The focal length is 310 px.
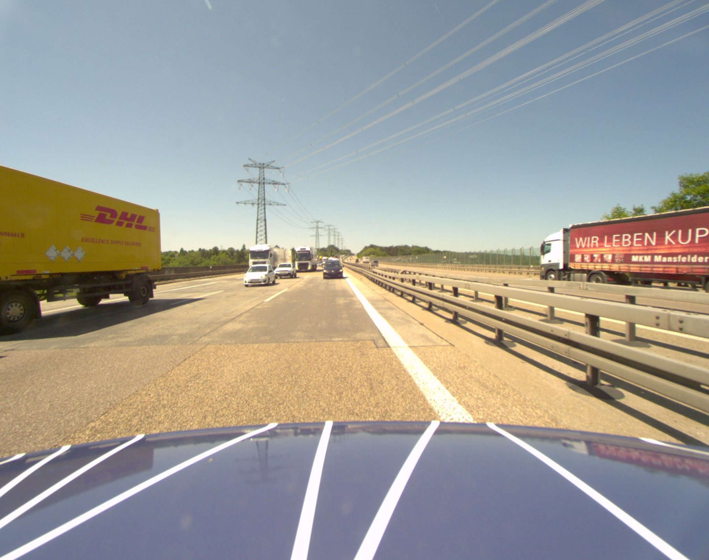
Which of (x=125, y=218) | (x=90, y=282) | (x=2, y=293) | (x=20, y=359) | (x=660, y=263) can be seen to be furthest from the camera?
(x=660, y=263)

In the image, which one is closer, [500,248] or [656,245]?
[656,245]

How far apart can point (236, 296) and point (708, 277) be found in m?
21.0

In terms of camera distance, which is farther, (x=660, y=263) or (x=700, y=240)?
(x=660, y=263)

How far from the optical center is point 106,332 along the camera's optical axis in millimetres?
7619

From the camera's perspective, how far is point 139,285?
11774 mm

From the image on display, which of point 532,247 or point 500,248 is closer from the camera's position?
point 532,247

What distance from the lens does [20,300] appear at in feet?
23.3

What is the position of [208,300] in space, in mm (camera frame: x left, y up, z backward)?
(6843, -949, -14088)

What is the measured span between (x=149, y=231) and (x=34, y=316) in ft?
18.5

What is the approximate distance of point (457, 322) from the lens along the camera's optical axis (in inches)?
307

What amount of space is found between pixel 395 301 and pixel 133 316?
942cm

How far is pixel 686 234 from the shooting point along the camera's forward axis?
49.2 feet

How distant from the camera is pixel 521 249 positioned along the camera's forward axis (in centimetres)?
4299

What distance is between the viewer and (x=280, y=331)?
7.56m

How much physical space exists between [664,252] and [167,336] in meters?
20.9

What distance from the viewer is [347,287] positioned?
18770 mm

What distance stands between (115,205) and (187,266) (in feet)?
82.0

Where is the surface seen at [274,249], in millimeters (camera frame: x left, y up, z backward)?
(9991, 3751, -37355)

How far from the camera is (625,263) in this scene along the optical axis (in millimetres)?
17864

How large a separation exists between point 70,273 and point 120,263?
2161mm

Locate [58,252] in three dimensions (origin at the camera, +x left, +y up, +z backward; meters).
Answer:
(8.31, 0.77, -8.10)

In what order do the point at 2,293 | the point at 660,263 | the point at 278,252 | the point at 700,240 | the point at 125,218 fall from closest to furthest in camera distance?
1. the point at 2,293
2. the point at 125,218
3. the point at 700,240
4. the point at 660,263
5. the point at 278,252
